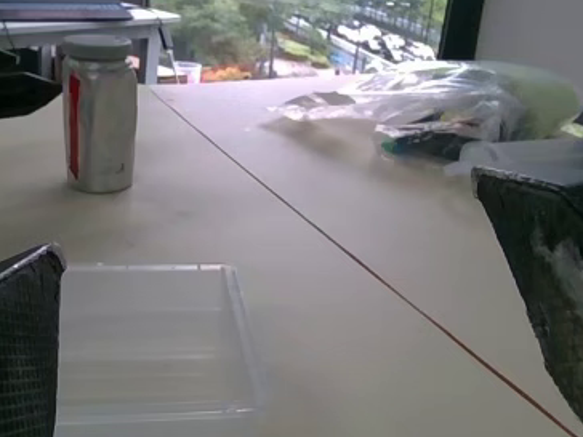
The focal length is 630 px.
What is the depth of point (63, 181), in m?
0.487
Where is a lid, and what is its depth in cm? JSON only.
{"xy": [80, 47], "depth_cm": 43.7}
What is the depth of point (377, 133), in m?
0.584
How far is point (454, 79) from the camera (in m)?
0.570
